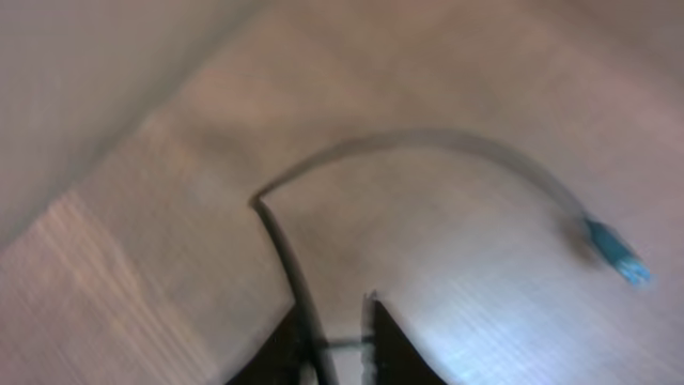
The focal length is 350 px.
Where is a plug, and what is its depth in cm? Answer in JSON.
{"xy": [616, 252], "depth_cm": 23.6}
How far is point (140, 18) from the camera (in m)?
0.243
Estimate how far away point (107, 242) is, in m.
0.270
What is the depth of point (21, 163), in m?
0.255
